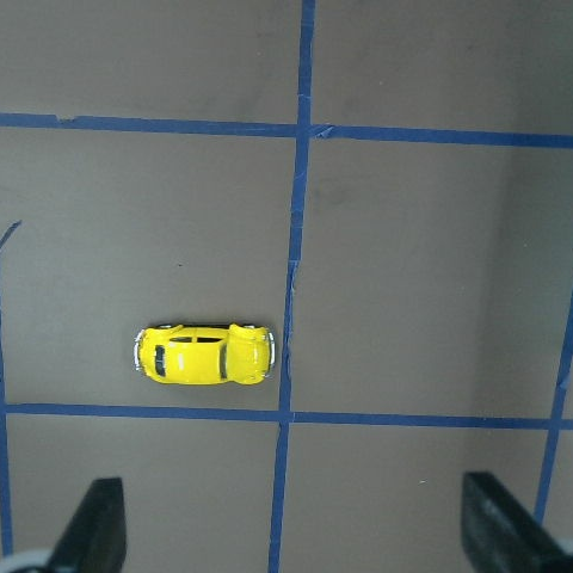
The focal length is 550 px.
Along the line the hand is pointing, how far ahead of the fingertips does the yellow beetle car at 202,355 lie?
10.6 inches
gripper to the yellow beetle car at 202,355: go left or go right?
left
